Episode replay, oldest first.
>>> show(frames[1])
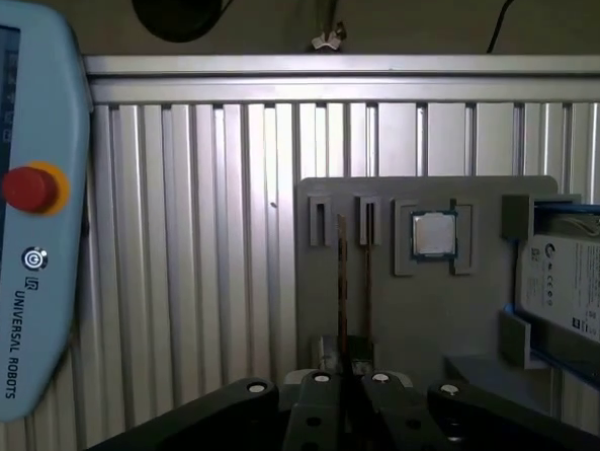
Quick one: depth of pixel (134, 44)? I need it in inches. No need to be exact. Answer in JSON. {"value_in": 43}
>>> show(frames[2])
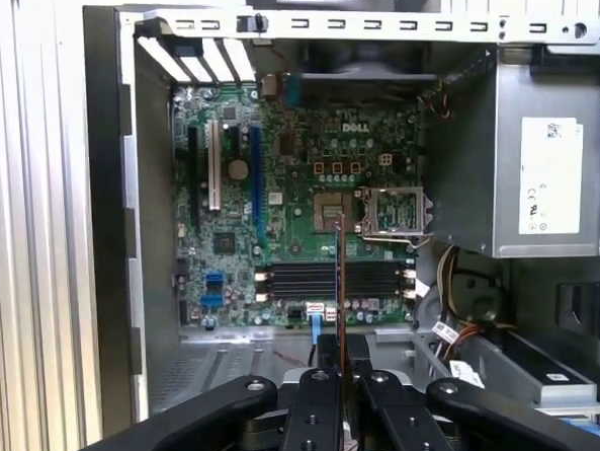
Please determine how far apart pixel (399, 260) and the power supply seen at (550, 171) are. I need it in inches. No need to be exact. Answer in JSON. {"value_in": 7}
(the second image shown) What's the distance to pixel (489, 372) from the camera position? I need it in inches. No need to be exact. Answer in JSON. {"value_in": 14}
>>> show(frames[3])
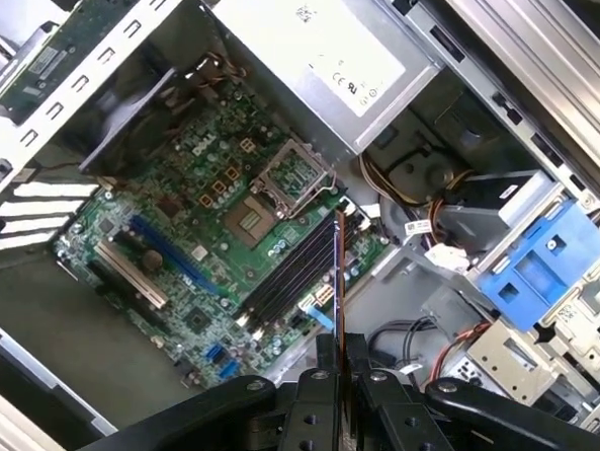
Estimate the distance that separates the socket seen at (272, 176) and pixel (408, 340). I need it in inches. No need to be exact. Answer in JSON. {"value_in": 9}
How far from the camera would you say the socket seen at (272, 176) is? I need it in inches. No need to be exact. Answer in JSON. {"value_in": 16}
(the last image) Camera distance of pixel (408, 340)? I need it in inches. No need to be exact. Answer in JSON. {"value_in": 17}
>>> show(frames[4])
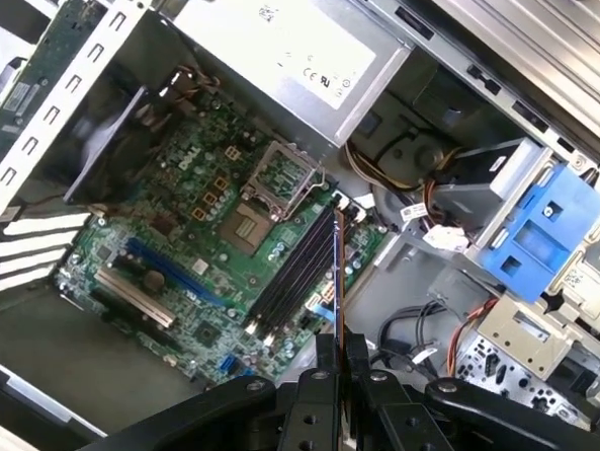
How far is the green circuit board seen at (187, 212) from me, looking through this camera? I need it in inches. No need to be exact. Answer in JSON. {"value_in": 16}
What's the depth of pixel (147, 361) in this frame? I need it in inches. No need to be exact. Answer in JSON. {"value_in": 15}
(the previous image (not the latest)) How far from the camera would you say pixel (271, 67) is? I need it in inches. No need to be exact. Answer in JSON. {"value_in": 10}
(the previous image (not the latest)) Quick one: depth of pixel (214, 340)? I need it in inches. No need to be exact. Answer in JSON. {"value_in": 16}
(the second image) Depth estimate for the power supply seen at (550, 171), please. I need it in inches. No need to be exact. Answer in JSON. {"value_in": 10}
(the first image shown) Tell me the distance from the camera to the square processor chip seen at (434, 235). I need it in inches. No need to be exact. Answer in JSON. {"value_in": 12}
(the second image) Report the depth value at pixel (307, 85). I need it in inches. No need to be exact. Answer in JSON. {"value_in": 11}
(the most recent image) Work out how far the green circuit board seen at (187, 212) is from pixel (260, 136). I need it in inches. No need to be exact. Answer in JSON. {"value_in": 4}
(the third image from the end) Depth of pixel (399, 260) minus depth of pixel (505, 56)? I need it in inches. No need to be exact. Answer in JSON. {"value_in": 6}
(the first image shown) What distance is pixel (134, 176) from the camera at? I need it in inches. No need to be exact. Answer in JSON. {"value_in": 12}
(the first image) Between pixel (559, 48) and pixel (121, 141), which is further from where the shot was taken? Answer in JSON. {"value": "pixel (559, 48)"}
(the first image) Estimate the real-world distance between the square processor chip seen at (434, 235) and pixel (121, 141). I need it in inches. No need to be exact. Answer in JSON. {"value_in": 10}
